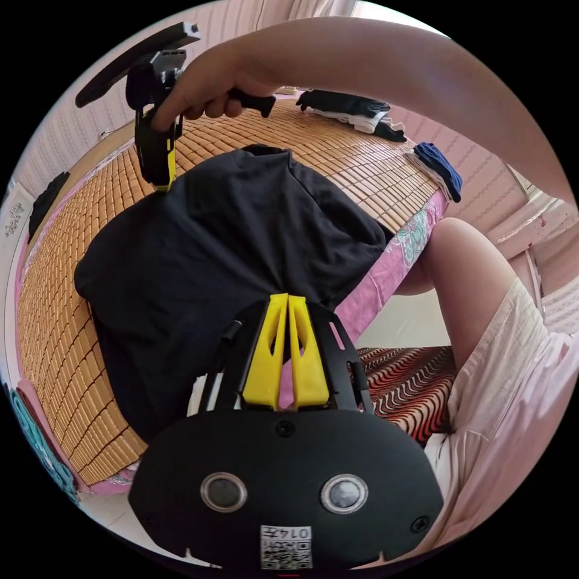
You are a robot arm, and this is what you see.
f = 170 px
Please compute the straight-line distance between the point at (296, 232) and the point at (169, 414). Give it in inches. 11.9 inches
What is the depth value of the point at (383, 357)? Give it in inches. 19.7 inches
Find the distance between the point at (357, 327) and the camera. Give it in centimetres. 24.7 centimetres
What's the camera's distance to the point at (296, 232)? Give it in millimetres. 240 millimetres
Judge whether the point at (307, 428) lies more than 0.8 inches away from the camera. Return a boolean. true
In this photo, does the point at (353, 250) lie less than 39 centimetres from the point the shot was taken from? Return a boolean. true
